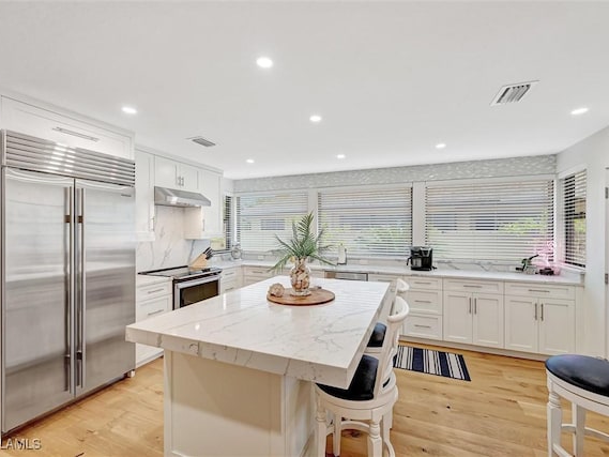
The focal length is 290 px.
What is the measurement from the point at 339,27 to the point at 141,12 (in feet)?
3.01

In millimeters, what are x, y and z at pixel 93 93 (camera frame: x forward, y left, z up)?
(2134, 1521, 974)

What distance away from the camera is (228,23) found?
140 centimetres

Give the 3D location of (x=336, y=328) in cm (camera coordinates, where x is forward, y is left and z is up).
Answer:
(152, -17, -52)

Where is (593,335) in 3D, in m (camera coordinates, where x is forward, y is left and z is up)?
(2.92, -2.95, -1.09)

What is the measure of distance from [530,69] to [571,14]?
0.48 m

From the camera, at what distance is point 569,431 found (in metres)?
1.81

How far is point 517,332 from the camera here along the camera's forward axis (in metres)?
3.39

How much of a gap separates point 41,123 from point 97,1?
1491 millimetres

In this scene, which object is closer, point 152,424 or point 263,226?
point 152,424

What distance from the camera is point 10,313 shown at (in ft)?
6.71

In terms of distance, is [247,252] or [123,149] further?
[247,252]

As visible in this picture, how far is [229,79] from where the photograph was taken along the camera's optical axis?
193 centimetres

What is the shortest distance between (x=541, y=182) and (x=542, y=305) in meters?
1.66

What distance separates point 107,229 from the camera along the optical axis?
2.67m

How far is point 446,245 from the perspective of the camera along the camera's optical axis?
14.1ft

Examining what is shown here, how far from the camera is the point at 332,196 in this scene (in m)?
5.05

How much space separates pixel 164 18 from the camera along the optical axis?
1378 mm

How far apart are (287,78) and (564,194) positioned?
12.6 feet

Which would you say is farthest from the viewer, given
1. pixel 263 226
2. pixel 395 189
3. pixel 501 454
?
pixel 263 226

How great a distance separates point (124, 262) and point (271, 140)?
1.94m

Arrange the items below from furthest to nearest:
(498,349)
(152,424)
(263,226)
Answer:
(263,226) → (498,349) → (152,424)

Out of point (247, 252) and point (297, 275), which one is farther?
point (247, 252)
